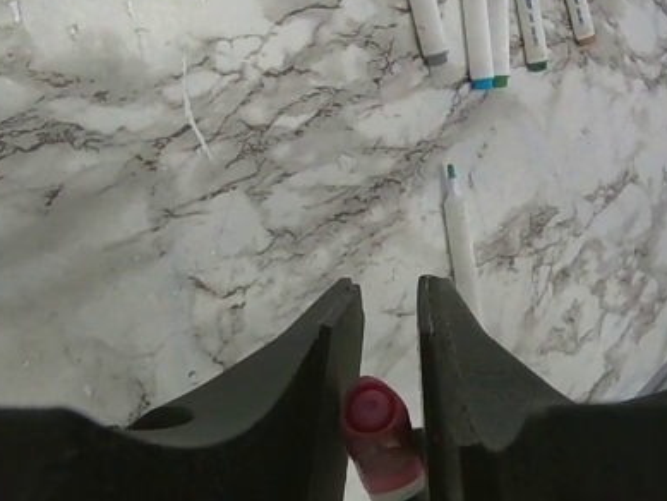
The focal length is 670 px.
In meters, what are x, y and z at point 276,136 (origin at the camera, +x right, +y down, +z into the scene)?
(-0.023, -0.048, 0.283)

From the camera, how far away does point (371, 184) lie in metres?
0.325

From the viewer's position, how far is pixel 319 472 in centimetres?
9.5

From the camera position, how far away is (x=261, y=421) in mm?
74

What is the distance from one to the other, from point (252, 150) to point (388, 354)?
0.134 metres

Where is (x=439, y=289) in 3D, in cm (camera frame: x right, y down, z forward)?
(2.1, 0.8, 13.3)

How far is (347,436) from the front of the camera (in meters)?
0.125

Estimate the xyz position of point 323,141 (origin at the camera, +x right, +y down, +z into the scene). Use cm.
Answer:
(-0.4, -4.9, 30.1)

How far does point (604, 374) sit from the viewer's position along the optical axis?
0.543 meters

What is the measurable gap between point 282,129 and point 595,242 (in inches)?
12.59

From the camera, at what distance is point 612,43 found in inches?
19.22

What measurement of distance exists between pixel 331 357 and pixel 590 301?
45.2 cm

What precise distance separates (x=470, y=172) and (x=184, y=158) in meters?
0.183

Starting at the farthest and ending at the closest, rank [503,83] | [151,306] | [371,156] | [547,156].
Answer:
[547,156] > [503,83] > [371,156] > [151,306]

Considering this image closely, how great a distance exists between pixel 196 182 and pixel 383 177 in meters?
0.104

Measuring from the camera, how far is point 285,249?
0.965 ft

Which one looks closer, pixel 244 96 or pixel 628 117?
pixel 244 96

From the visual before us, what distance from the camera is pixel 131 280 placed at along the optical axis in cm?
24.8

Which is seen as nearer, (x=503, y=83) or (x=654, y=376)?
(x=503, y=83)

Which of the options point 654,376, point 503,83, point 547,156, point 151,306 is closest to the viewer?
point 151,306

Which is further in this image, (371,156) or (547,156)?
(547,156)

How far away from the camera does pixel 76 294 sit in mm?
236

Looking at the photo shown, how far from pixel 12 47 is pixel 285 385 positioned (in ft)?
0.564
